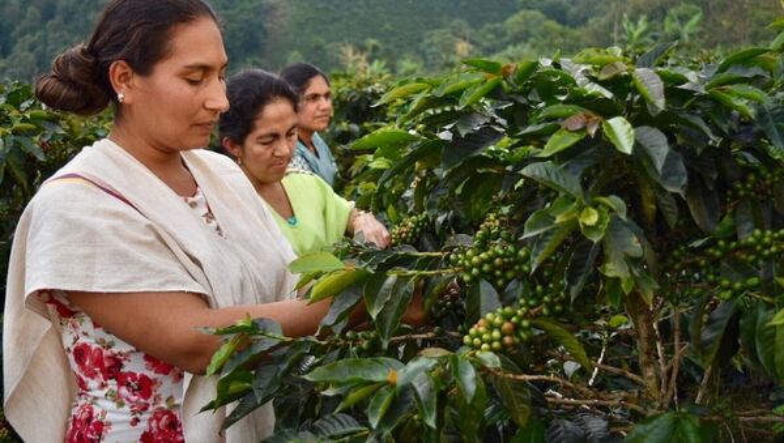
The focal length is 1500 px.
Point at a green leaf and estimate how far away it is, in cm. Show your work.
Location: (356, 370)
Edge pixels: (303, 377), (403, 365)
Apparent span = sqrt((403 - 303)^2 + (377 - 365)^2) = 101 px
True span: about 15.7 cm
Depth = focal length * true span / apparent span = 1500 * 15.7 / 101 = 233.2 cm
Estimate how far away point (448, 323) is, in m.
2.695
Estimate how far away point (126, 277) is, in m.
2.794
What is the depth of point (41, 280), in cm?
280.0
